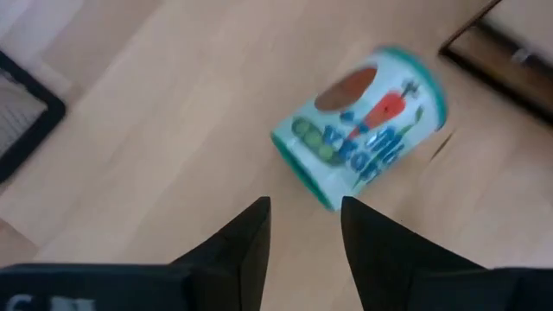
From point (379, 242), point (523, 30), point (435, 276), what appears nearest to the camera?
point (435, 276)

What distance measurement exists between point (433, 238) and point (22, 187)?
11.72 inches

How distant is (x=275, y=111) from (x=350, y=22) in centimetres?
9.5

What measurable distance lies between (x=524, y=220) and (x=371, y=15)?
19.6 centimetres

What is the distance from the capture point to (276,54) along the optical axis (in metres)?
0.22

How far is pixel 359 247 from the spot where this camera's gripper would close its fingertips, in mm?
29

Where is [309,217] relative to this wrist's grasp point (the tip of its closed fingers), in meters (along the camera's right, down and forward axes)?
(0.012, 0.024, 0.093)

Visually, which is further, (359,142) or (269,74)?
(269,74)

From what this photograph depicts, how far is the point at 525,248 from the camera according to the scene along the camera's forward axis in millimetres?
206

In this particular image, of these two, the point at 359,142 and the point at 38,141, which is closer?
the point at 359,142

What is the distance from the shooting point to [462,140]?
213mm

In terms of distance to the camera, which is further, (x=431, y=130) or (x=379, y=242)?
(x=431, y=130)

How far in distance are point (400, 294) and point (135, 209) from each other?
187 mm

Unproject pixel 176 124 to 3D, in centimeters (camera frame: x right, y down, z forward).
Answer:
(-7.6, -2.5, 20.7)

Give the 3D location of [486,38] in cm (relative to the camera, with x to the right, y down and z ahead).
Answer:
(13.5, -7.8, 18.1)

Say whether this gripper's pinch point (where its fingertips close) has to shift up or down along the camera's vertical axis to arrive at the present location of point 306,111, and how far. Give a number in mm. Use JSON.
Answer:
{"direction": "up", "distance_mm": 45}

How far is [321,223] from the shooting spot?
0.20 metres

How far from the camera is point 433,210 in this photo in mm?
206

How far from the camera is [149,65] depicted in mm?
211

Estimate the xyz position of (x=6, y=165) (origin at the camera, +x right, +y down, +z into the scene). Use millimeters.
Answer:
(-193, 5, 196)

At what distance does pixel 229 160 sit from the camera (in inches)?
8.07

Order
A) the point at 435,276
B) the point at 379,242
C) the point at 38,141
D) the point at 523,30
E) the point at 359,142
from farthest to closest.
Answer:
the point at 38,141, the point at 523,30, the point at 359,142, the point at 379,242, the point at 435,276

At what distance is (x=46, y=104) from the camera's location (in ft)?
0.66

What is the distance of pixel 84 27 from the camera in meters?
0.21

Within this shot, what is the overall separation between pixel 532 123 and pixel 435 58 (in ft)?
0.30

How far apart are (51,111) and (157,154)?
0.08 meters

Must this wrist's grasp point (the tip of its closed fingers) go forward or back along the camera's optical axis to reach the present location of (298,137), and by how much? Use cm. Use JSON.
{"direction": "forward", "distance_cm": 3.7}
